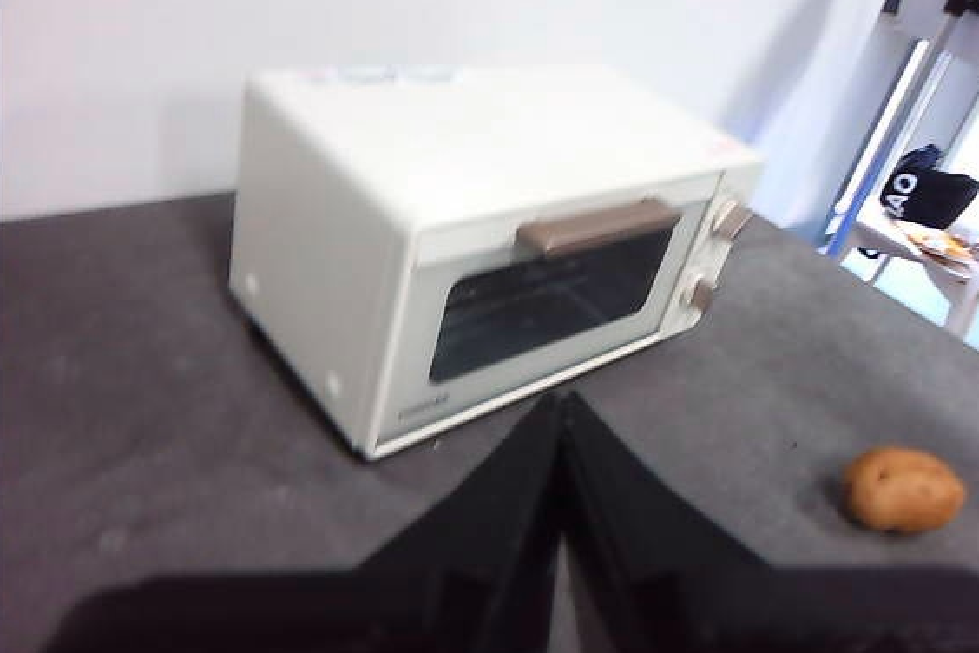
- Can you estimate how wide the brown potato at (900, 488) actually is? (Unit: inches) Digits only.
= 2.4
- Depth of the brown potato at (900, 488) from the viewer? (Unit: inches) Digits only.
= 23.3
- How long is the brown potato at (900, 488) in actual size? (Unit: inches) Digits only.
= 3.6
